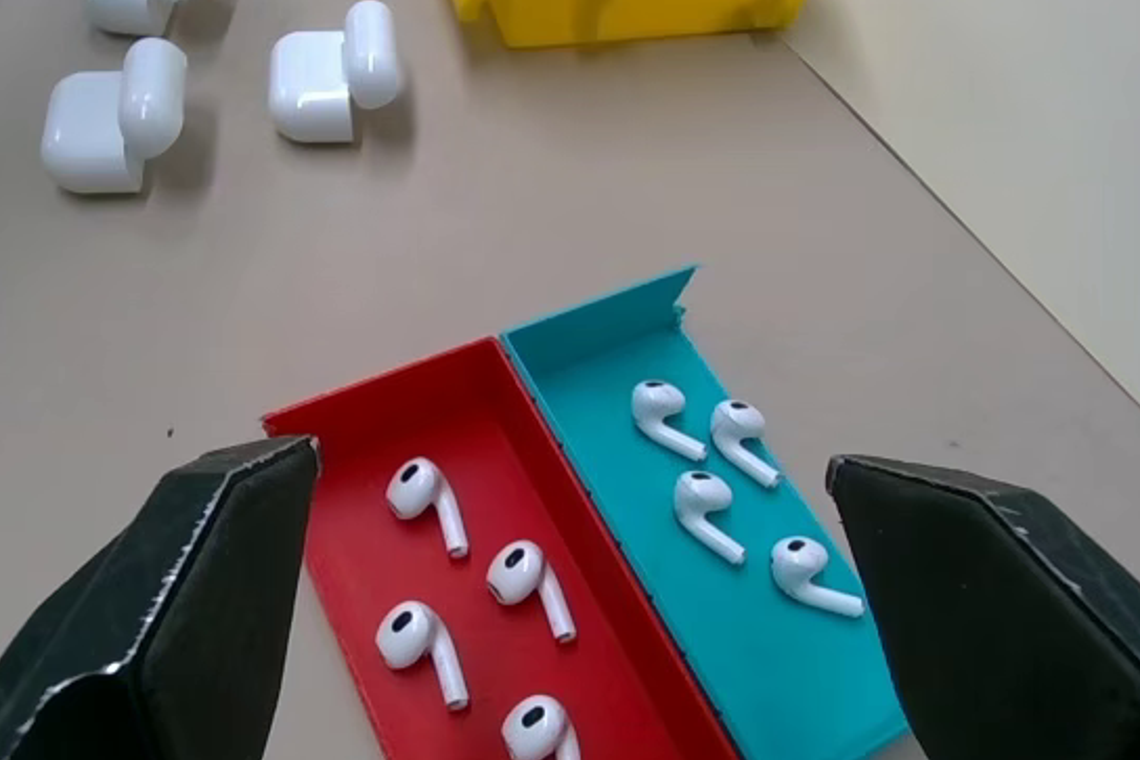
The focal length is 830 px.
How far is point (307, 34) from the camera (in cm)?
32.3
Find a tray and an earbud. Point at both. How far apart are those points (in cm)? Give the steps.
Tray: at (659, 754), depth ~ 20.9 cm
Earbud: at (537, 729), depth ~ 20.1 cm
Gap across the image ~ 3.2 cm
Depth gap = 20.9 - 20.1 = 0.8 cm
Distance = sqrt(gap across the image**2 + depth gap**2) = sqrt(3.2**2 + 0.8**2) = 3.3 cm
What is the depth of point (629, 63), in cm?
36.3
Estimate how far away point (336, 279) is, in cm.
28.1
